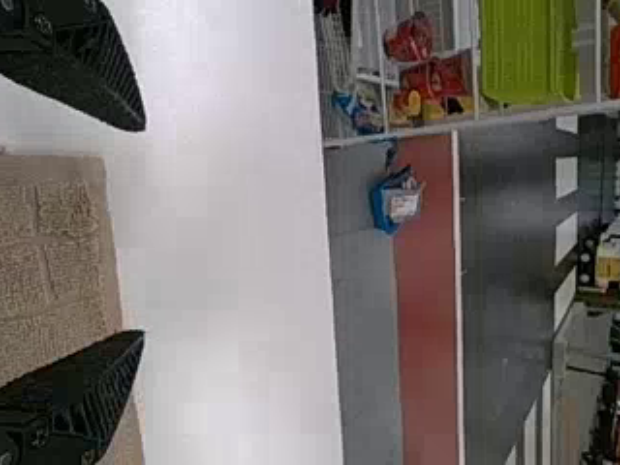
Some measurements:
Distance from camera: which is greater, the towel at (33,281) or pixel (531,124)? Pixel (531,124)
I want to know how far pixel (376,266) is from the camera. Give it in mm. 2040 millimeters
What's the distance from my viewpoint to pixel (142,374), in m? 0.236 meters
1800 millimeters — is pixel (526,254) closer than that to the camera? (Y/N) N
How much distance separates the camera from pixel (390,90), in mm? 1363 millimeters
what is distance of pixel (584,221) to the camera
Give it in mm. 7422 millimeters
